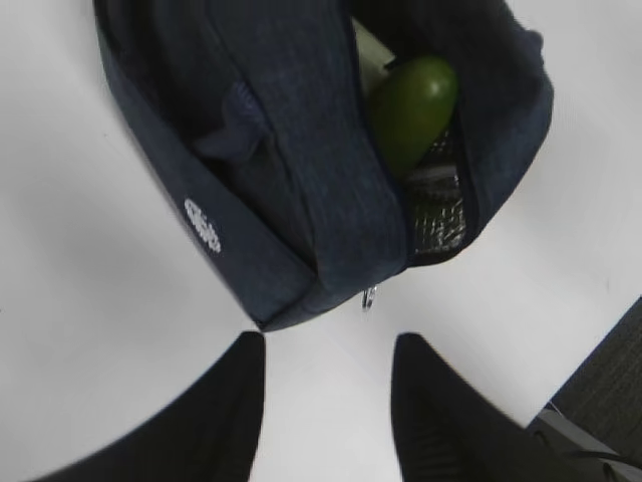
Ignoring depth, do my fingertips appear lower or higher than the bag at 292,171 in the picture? lower
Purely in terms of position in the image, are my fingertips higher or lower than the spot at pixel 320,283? lower
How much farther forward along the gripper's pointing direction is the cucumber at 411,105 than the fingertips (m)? about 0.110 metres
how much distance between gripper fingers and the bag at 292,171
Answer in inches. about 2.4 inches
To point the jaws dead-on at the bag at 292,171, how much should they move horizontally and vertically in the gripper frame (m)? left by 0.012 metres / up by 0.037 metres
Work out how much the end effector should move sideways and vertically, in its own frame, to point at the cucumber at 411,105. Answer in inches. right by 1.3 inches / up by 1.9 inches
